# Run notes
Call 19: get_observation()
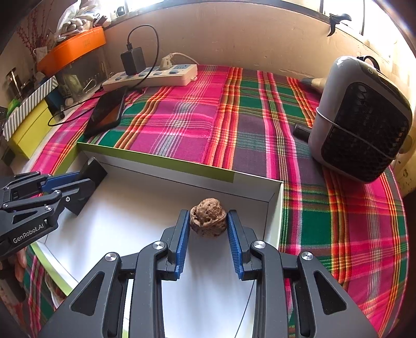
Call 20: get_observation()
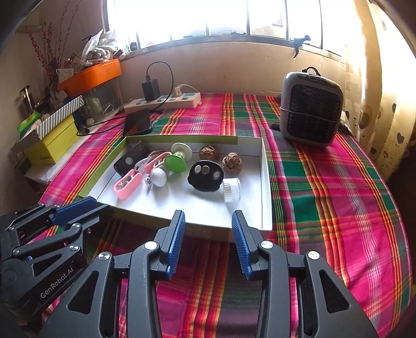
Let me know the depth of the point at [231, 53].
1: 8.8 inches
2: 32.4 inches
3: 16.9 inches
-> 3: 16.9 inches
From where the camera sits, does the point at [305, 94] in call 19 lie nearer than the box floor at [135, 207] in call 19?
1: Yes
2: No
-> 2: No
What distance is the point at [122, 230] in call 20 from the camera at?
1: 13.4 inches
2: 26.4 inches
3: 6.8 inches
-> 3: 6.8 inches
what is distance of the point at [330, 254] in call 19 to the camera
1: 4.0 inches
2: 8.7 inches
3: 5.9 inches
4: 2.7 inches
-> 1: 4.0 inches
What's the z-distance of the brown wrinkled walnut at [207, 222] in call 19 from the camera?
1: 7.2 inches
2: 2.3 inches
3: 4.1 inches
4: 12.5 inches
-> 3: 4.1 inches
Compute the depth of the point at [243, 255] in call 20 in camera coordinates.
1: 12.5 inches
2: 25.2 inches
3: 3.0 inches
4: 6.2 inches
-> 3: 3.0 inches
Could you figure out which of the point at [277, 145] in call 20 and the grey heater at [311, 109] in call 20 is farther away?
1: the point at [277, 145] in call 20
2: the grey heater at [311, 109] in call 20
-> 1: the point at [277, 145] in call 20
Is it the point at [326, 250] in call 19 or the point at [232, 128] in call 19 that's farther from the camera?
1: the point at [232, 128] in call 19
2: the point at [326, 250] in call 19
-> 1: the point at [232, 128] in call 19
